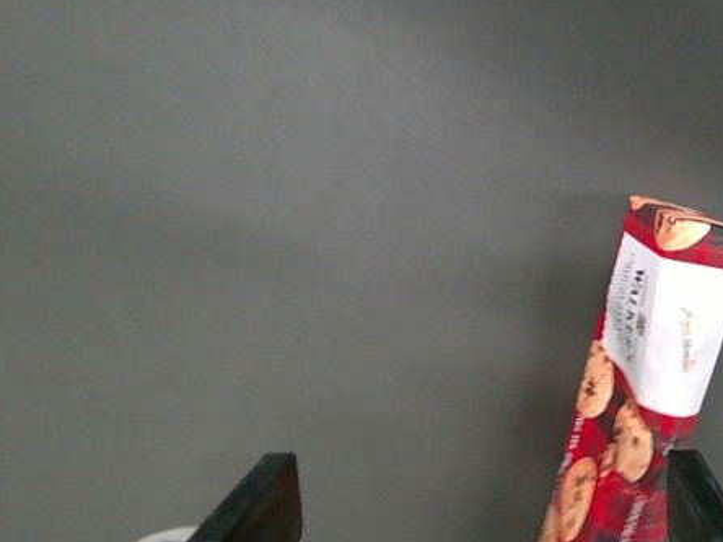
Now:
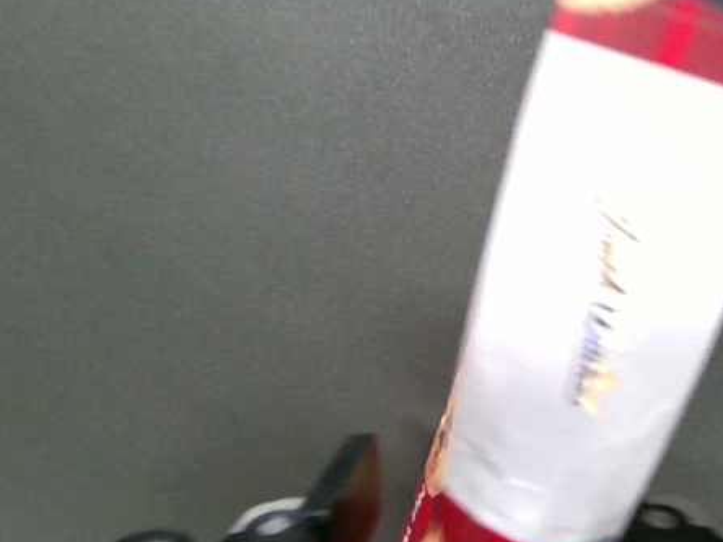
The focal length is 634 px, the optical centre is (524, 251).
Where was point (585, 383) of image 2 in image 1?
[686, 365]
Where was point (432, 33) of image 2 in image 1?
[565, 207]
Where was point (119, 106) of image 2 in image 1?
[419, 260]
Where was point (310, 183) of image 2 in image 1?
[515, 283]
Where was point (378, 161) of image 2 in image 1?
[547, 269]
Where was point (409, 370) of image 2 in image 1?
[571, 362]
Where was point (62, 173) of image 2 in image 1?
[394, 295]
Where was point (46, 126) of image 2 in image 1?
[384, 274]
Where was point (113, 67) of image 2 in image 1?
[414, 242]
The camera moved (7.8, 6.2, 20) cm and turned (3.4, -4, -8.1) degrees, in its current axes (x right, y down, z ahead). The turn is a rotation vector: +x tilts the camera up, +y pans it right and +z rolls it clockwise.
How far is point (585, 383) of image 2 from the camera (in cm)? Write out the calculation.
Same point in image 1: (686, 365)
Lens distortion: small
Corrected for the turn = (686, 365) rotated by (-3.4, 4, 8.1) degrees = (715, 433)
Parallax in x = 715 - 585 = 130 px
Pixels from centre = 715 - 524 = 191 px
Depth = (focal length · move right - pixels from centre · move ahead) / parallax = (634 · 7.8 - 191 · 20) / 130 = (4945.2 - 3820) / 130 = 1125.2 / 130 = 8.7 cm
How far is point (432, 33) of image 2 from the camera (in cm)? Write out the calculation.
Same point in image 1: (565, 207)
Lens distortion: small
Corrected for the turn = (565, 207) rotated by (-3.4, 4, 8.1) degrees = (613, 254)
Parallax in y = 254 - 33 = 221 px
Pixels from centre = 254 - 251 = 3 px
Depth = (focal length · move down - pixels from centre · move ahead) / parallax = (634 · 6.2 - 3 · 20) / 221 = (3930.8 - 60) / 221 = 3870.8 / 221 = 17.5 cm
